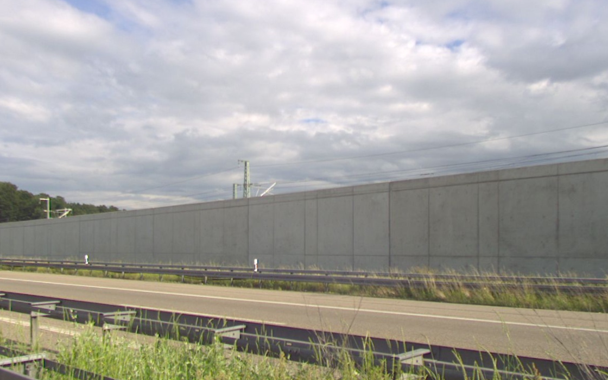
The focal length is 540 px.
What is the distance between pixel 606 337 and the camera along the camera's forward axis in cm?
1001

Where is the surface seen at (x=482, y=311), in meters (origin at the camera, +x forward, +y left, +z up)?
(14.92, -4.91, -3.27)

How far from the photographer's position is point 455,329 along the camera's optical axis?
10848mm

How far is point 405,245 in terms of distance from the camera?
2689 centimetres

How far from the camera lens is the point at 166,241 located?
1525 inches

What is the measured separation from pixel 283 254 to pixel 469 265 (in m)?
11.1

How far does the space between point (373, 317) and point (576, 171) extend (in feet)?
45.1

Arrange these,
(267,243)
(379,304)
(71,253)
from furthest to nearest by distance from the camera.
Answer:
1. (71,253)
2. (267,243)
3. (379,304)

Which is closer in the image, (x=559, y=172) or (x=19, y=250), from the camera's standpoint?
(x=559, y=172)

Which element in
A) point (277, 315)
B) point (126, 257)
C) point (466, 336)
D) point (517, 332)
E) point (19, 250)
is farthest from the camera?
point (19, 250)

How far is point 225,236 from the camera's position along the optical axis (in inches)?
1376

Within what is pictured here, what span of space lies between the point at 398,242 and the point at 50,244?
1384 inches

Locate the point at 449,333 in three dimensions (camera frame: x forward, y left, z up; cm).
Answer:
(1036, -279, -269)

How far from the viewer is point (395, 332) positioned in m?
10.4

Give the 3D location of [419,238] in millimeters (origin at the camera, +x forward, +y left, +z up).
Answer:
(26468, -5586, -2324)

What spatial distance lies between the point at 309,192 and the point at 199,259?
10.3 m

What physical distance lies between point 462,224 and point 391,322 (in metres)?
14.2

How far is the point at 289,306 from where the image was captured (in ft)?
50.8

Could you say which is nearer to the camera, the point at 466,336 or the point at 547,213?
the point at 466,336

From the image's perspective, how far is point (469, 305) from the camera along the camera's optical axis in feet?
58.3

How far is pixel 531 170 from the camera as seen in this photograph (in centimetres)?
2363

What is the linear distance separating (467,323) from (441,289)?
24.4 ft
